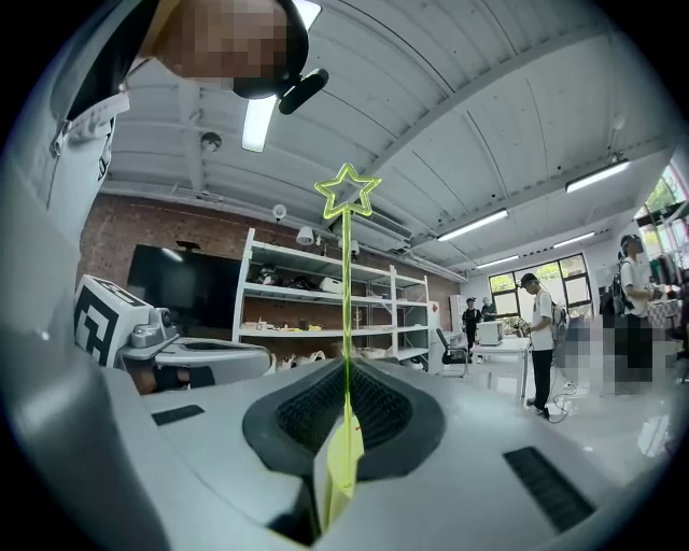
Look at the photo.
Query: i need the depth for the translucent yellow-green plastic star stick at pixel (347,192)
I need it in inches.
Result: 88.6
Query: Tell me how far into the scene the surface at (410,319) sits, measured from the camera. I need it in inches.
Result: 134.3
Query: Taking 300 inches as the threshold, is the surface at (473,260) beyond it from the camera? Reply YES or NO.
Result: NO
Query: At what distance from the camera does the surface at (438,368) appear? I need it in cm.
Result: 302.1
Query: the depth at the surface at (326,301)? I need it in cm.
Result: 255.4
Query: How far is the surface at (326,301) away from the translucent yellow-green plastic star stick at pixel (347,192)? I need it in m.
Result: 1.720
